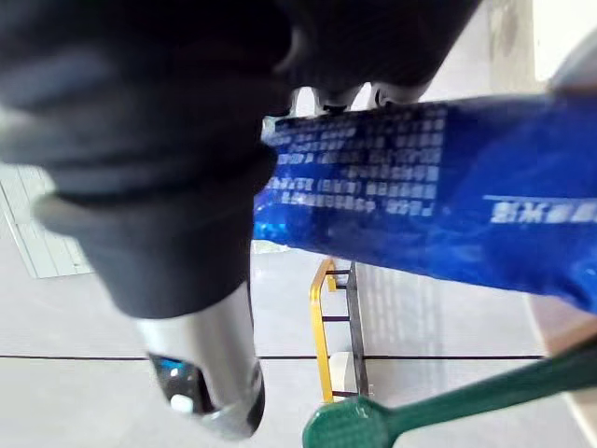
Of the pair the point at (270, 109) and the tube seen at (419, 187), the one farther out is the tube seen at (419, 187).
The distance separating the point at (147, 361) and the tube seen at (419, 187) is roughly 59.4 centimeters.
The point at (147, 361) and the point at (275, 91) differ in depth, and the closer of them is the point at (275, 91).
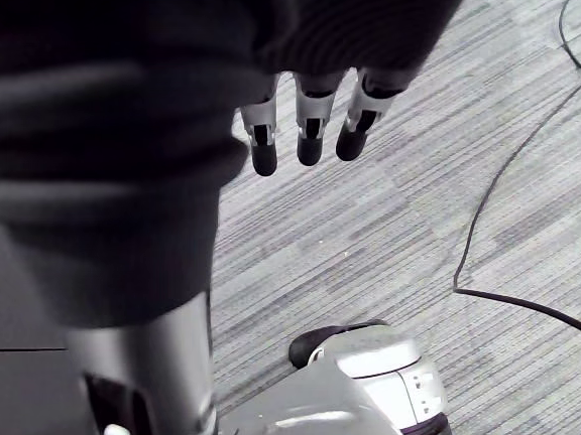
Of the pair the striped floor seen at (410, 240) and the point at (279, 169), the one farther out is the point at (279, 169).
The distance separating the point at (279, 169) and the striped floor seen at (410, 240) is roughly 34.2 centimeters.
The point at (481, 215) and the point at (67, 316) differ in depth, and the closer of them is the point at (67, 316).
